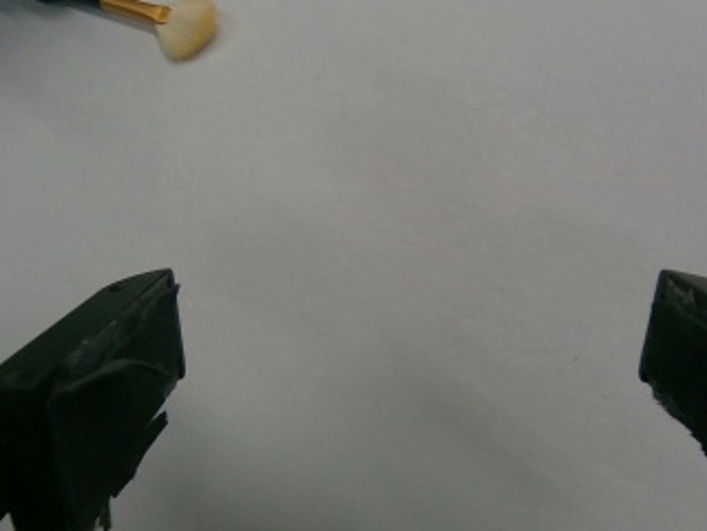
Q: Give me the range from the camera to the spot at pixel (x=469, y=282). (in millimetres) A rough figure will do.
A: 175 millimetres
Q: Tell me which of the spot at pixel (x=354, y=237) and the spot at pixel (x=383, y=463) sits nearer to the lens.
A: the spot at pixel (x=383, y=463)
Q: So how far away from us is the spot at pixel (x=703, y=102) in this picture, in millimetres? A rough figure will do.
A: 197 millimetres
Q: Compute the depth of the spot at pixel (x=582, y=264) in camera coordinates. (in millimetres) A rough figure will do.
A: 175 millimetres
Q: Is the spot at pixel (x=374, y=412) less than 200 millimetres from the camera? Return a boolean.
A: true
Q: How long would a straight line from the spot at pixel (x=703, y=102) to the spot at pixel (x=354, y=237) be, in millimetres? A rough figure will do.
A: 159 millimetres
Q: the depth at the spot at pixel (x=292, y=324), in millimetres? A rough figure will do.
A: 172 millimetres
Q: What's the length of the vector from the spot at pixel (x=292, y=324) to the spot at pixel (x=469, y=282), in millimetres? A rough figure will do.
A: 66 millimetres
